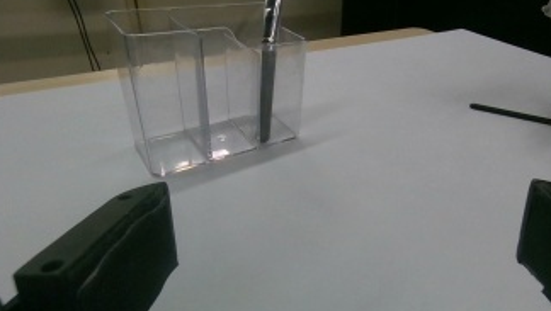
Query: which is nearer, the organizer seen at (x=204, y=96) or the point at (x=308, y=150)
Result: organizer seen at (x=204, y=96)
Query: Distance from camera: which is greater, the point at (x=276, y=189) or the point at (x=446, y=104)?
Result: point at (x=446, y=104)
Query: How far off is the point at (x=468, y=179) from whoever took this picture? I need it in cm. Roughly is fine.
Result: 28
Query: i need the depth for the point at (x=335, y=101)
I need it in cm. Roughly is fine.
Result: 39
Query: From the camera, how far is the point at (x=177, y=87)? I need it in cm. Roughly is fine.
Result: 25
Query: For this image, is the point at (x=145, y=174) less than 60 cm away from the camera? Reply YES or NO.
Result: YES
